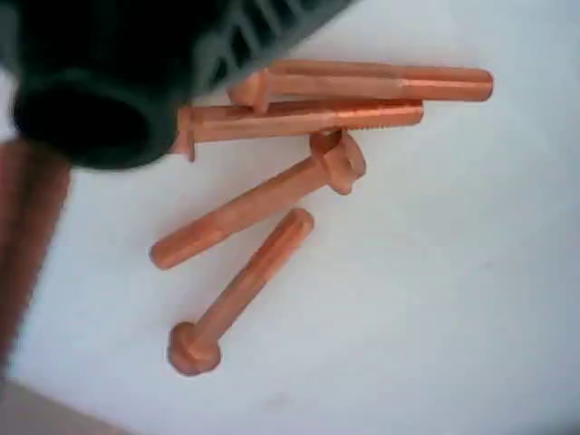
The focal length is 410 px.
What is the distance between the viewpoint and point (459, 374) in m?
0.184

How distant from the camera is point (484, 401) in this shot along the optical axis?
0.638 ft

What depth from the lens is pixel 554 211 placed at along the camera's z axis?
0.147 metres

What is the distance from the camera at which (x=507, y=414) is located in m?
0.200

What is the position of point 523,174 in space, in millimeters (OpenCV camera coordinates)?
(76, -15, 141)

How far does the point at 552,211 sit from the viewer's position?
147mm

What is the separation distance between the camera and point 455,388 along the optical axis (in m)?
0.188

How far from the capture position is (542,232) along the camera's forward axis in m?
0.151

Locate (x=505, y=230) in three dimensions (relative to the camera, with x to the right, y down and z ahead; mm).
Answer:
(76, 5, 151)

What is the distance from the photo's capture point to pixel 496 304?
0.551ft

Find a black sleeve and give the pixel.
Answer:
(81, 111)
